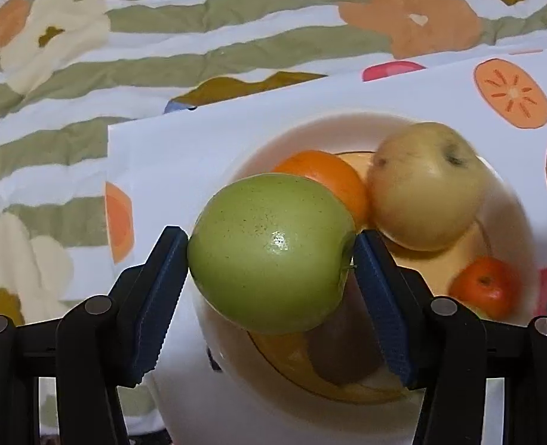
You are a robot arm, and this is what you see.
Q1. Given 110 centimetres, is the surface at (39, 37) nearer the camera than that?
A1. yep

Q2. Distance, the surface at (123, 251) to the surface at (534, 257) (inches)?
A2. approx. 10.0 inches

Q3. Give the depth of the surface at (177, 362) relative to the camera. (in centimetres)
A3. approx. 19.8 centimetres

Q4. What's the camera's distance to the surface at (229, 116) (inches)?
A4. approx. 10.9 inches

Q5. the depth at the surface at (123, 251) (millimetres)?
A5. approx. 223 millimetres

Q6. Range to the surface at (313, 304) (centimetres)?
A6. approx. 10.7 centimetres

